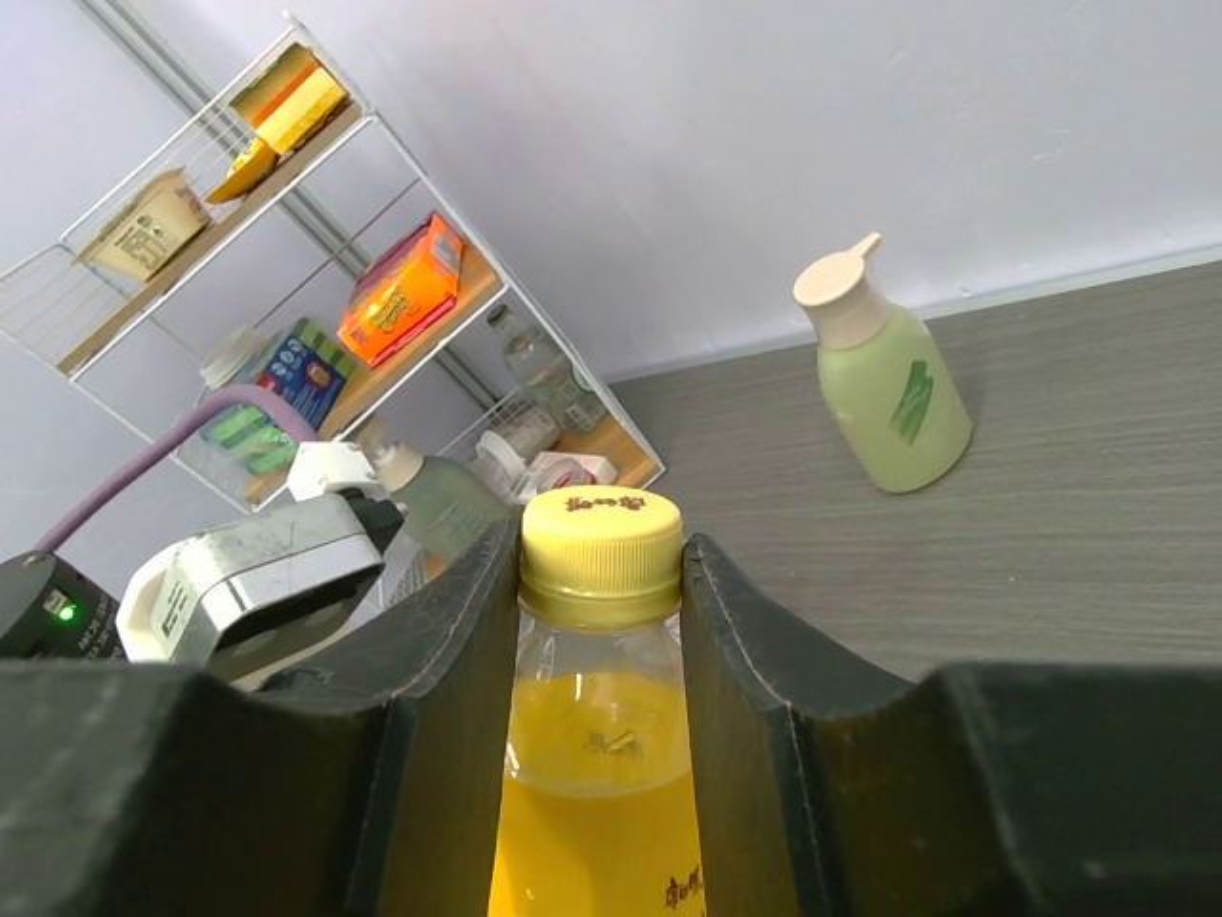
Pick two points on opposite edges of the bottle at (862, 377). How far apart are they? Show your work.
Real size ≈ 7.9 cm
Endpoints: (823, 397), (932, 342)
Size in the image = √((932 - 823)² + (397 - 342)²) = 122 px
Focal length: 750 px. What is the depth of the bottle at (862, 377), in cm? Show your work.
Depth = focal length × real size / size in the image = 750 × 7.9 / 122 = 48.6 cm
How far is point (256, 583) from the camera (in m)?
0.16
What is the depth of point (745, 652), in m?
0.09
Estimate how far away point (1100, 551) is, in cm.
44.4
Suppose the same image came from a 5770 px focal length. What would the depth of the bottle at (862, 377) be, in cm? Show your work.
Depth = focal length × real size / size in the image = 5770 × 7.9 / 122 = 373.6 cm
